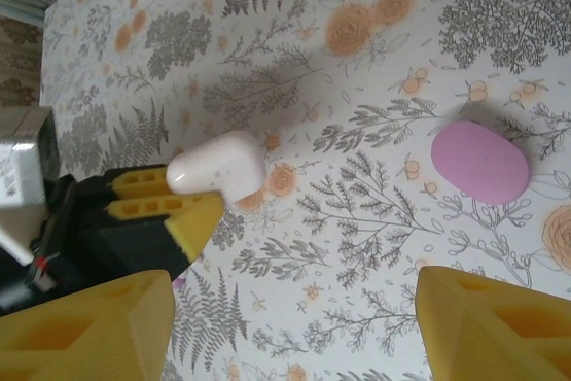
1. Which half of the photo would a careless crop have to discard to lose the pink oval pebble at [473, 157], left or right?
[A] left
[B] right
B
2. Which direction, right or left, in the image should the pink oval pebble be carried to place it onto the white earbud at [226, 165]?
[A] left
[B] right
A
